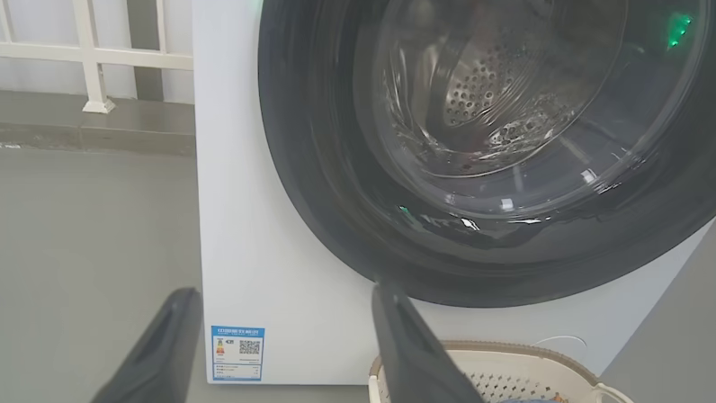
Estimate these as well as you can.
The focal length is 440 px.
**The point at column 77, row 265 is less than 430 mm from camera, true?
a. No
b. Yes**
a.

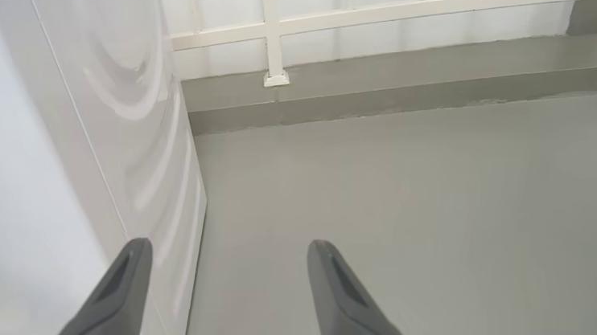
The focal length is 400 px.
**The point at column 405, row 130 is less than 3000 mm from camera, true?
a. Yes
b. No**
a.

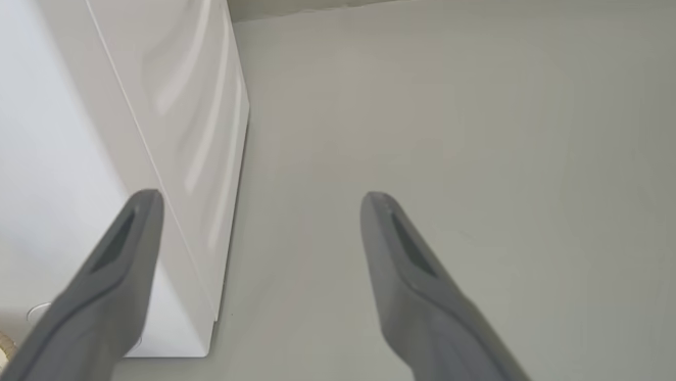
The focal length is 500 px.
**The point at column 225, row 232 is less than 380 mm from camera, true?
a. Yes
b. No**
b.

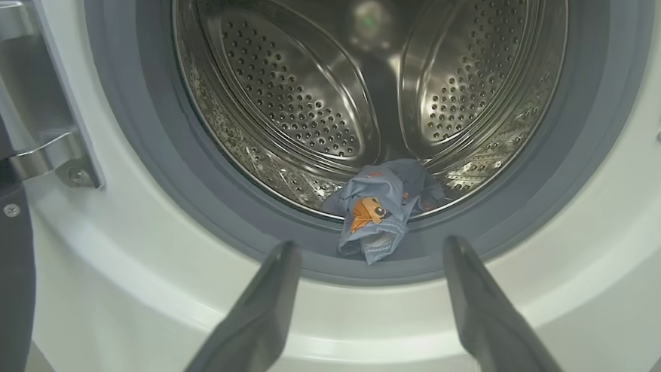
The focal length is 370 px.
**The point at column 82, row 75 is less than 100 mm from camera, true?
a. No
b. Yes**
a.

